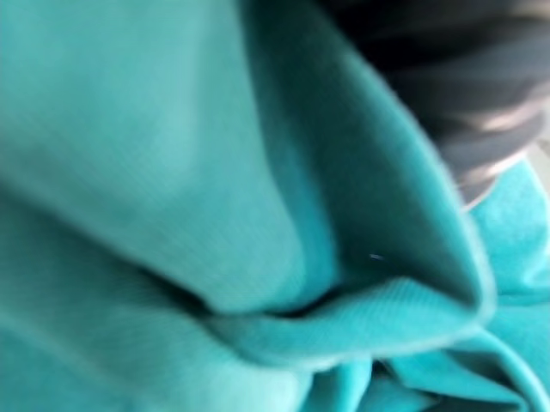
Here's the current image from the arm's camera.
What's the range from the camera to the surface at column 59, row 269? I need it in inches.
Approximately 2.2 inches.
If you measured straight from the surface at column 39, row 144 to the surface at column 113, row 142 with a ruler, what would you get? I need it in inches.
The distance is about 0.4 inches.
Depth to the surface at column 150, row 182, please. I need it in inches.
1.9 inches from the camera.
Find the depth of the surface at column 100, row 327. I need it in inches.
I'd say 2.3 inches.
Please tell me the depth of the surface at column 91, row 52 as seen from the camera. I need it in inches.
About 1.7 inches.
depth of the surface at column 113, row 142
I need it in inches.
Around 1.8 inches.
